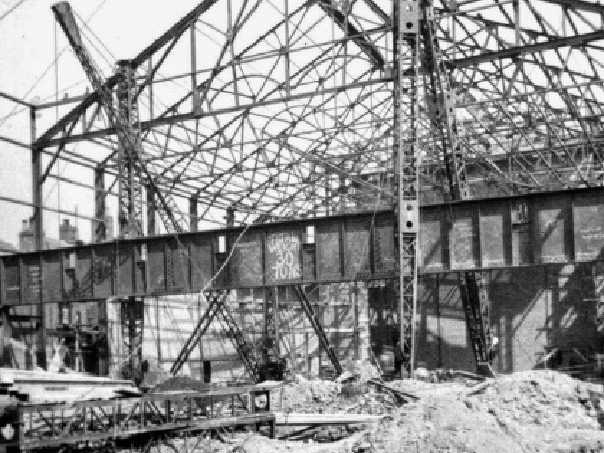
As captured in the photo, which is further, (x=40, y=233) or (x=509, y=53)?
(x=40, y=233)

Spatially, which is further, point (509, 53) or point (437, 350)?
point (437, 350)

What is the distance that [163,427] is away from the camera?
41.1 ft

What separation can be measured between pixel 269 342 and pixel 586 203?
13.0 meters

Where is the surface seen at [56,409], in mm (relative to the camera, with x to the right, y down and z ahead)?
(-3536, 2635, 10931)

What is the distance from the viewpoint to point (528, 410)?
49.9ft

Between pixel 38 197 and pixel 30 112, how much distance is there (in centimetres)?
303

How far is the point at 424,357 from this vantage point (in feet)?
108

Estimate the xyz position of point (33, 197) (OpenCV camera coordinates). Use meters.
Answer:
(-9.69, -1.04, 27.43)

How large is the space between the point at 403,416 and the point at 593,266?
68.7 feet

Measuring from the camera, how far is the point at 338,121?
88.6 ft

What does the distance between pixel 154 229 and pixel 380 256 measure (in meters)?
11.1

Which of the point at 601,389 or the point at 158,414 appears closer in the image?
the point at 158,414

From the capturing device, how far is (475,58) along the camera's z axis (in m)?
22.8

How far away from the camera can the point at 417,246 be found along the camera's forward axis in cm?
1987

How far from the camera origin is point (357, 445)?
10963 mm

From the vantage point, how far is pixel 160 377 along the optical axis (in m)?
25.7

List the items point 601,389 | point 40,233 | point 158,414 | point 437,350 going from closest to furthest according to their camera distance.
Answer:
point 158,414 → point 601,389 → point 40,233 → point 437,350

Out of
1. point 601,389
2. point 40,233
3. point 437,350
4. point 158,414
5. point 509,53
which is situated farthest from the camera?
point 437,350

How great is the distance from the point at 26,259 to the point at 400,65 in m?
14.7

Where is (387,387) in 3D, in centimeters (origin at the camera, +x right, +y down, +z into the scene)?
(189, 357, 1701)

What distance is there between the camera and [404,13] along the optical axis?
2068 cm

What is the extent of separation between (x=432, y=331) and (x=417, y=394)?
53.8 ft
